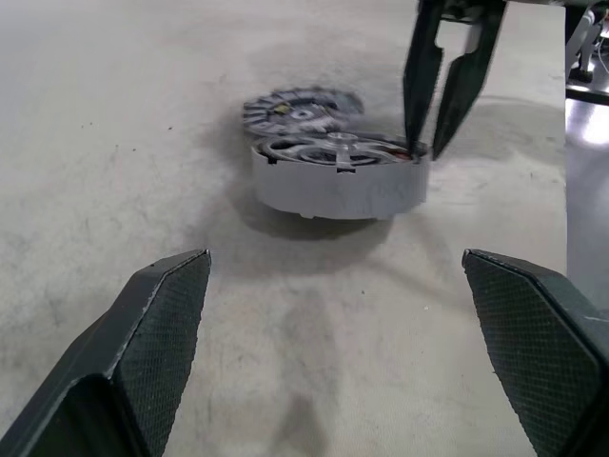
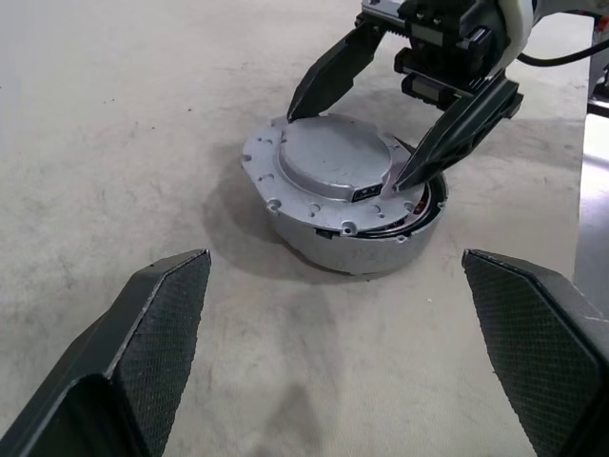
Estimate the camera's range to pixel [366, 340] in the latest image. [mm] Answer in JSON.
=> {"estimate_mm": 170}
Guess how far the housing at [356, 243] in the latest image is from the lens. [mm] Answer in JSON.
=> {"estimate_mm": 172}
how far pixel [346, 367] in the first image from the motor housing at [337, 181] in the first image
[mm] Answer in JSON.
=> {"estimate_mm": 85}
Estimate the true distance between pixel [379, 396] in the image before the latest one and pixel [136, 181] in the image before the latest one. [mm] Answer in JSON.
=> {"estimate_mm": 193}
